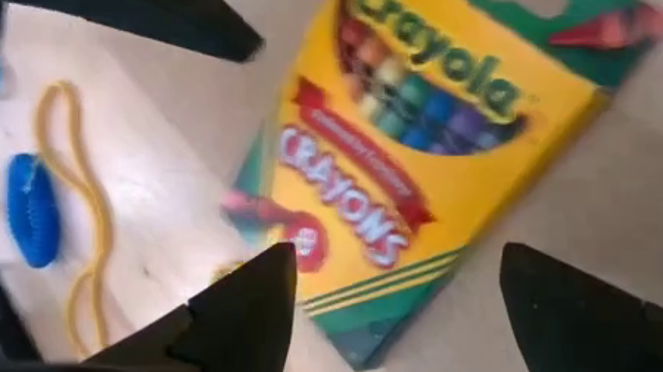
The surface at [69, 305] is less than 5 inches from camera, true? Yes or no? No
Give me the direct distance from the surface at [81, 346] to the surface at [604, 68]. 11 inches
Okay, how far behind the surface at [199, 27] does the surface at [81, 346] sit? 6 inches
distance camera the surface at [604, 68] 4 inches
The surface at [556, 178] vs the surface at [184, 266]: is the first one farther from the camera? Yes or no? No
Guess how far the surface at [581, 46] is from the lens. 4 inches
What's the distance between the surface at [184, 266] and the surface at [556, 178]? 6 inches
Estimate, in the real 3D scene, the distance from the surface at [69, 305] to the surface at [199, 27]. 8 inches
